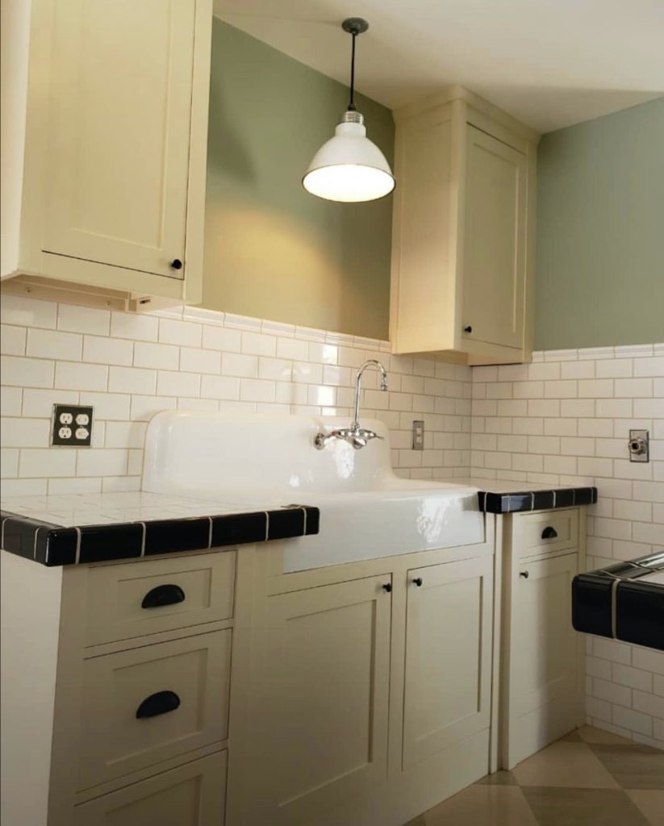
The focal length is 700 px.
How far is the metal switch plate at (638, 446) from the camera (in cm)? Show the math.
Edge pixels: (638, 429), (638, 462)
Real size: about 13.2 cm
Size in pixels = 462 - 429 = 33 px
Distance from the camera = focal length * real size / size in pixels = 700 * 13.2 / 33 = 280.0 cm
